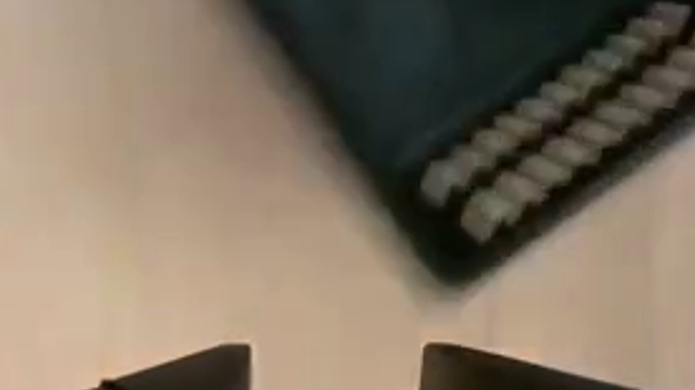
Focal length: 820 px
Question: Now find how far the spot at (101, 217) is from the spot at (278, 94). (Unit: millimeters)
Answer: 55

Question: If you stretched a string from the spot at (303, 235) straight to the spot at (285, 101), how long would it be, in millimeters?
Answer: 35

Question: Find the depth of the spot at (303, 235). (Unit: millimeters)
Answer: 214

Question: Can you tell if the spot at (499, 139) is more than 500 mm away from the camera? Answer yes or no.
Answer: No

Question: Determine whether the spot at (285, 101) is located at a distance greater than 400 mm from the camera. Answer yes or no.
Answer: No

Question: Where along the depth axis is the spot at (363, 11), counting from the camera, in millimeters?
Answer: 208

